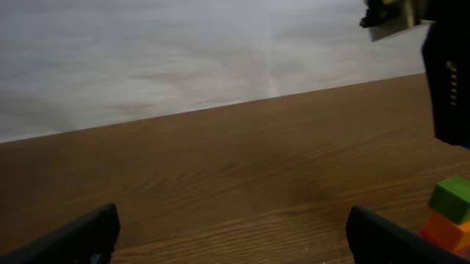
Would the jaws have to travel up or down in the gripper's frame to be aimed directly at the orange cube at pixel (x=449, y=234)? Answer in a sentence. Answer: In gripper coordinates, the vertical direction toward the orange cube at pixel (x=449, y=234) is down.
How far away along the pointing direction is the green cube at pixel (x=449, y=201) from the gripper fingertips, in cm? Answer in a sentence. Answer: Depth-wise, along the approach, the green cube at pixel (x=449, y=201) lies in front of the fingers by 10.6 cm.
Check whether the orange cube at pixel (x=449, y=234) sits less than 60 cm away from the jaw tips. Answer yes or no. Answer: yes
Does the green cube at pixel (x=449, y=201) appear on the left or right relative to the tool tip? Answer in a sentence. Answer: The green cube at pixel (x=449, y=201) is positioned to the gripper's right.
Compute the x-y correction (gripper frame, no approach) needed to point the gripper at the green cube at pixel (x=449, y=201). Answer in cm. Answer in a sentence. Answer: In the gripper's own frame, pointing the fingers straight at the green cube at pixel (x=449, y=201) calls for a shift of 19.3 cm right and 7.7 cm down.
